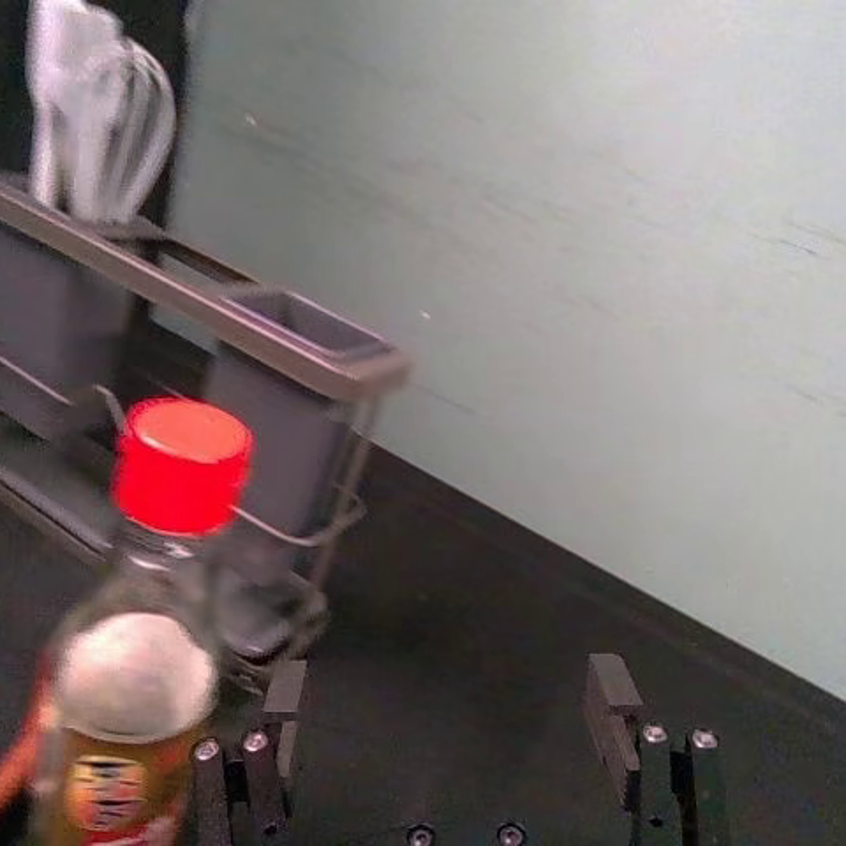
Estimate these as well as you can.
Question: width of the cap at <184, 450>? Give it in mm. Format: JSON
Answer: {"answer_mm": 29}

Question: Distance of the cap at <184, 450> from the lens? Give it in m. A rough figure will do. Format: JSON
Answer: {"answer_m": 0.16}

